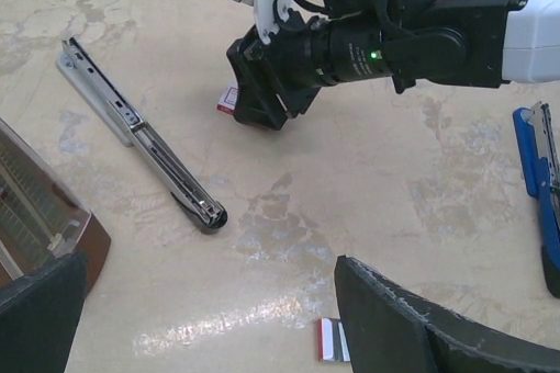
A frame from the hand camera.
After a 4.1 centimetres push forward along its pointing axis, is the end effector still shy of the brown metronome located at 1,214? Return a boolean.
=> True
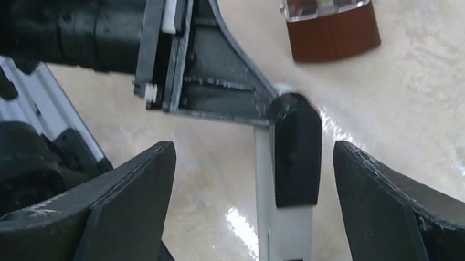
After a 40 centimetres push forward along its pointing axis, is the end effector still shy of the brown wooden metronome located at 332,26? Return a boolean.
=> False
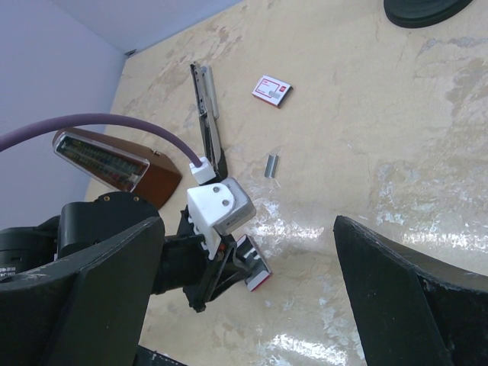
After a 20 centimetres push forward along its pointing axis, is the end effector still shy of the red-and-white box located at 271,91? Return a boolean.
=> True
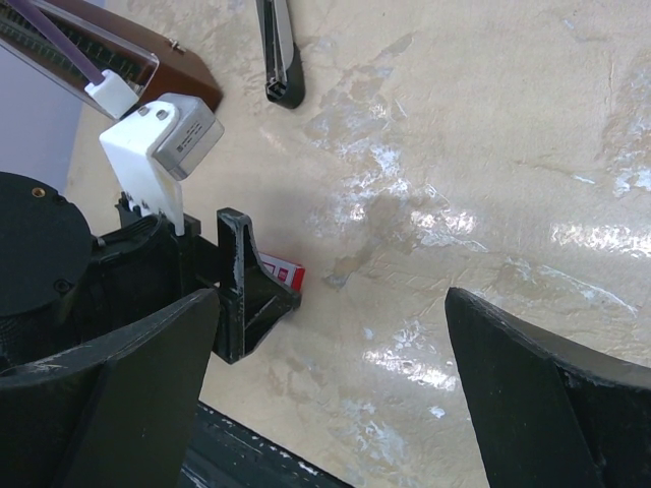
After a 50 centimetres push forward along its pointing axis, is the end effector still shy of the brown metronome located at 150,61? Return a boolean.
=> False
